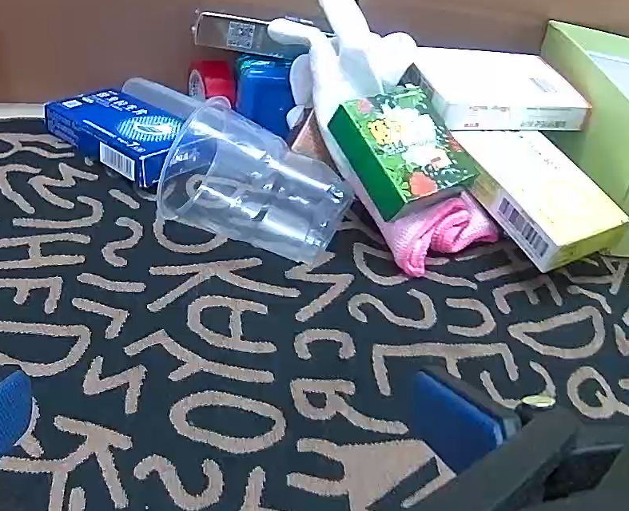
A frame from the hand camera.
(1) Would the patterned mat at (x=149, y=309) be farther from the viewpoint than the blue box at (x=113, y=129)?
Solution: No
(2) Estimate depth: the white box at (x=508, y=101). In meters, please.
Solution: About 0.32 m
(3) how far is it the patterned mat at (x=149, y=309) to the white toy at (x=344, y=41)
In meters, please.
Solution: About 0.17 m
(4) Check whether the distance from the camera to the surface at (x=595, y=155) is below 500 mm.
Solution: Yes
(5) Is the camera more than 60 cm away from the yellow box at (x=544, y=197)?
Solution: No
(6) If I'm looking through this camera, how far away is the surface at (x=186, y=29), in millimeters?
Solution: About 358 mm
